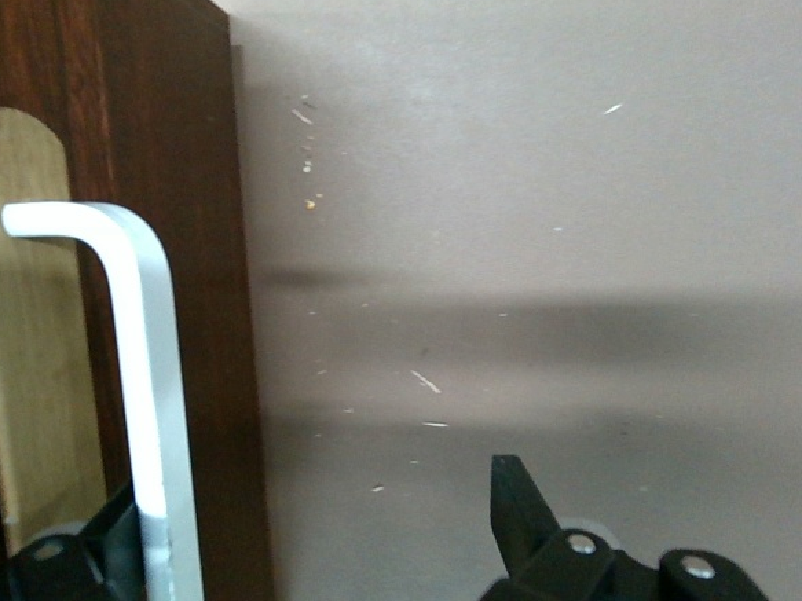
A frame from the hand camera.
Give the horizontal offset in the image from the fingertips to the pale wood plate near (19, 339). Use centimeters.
left: 7.2cm
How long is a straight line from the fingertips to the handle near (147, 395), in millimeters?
around 69mm
